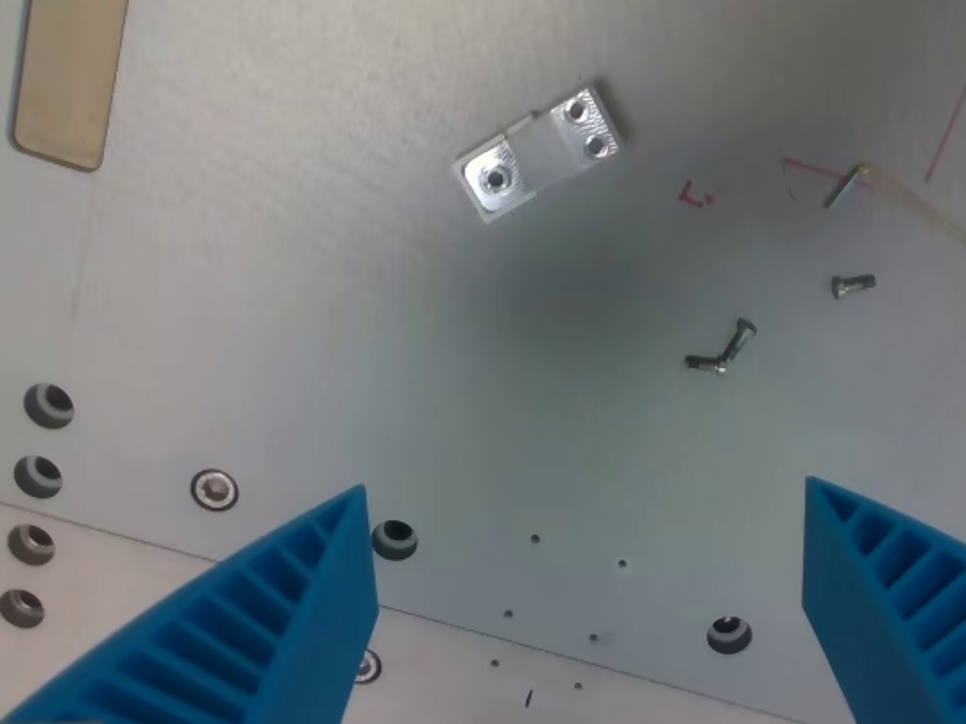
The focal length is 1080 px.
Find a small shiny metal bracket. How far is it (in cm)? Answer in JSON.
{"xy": [537, 151], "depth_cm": 33.7}
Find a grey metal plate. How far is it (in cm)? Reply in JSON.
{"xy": [358, 315], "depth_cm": 38.5}
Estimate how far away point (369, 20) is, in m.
0.348
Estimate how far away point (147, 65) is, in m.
0.353
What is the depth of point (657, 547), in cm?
42.1
